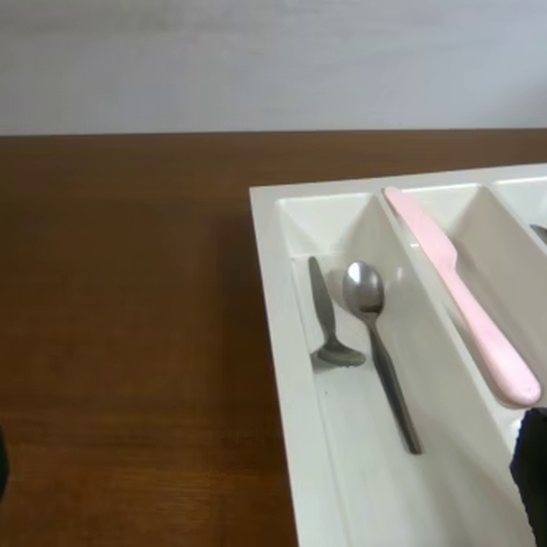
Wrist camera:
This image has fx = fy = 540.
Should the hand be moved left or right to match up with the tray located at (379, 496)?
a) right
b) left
a
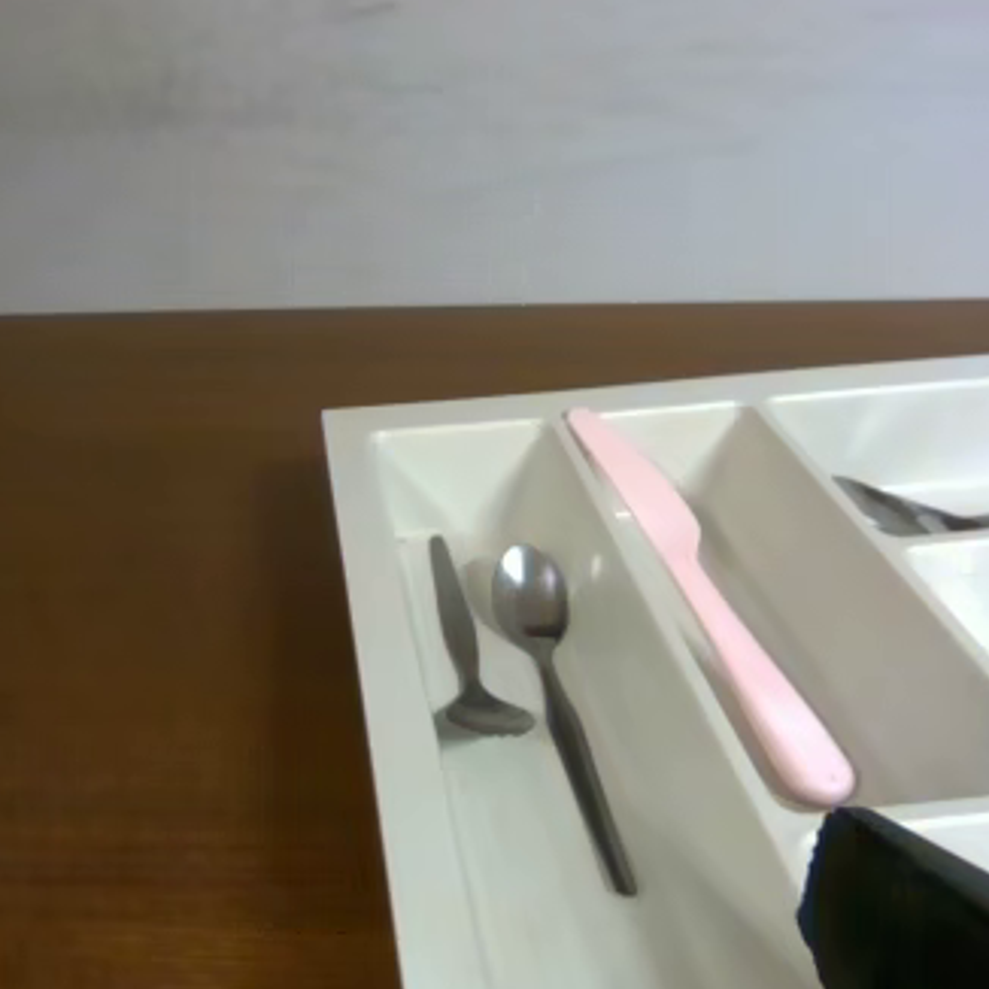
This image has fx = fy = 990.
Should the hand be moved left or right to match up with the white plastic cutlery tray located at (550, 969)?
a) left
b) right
b
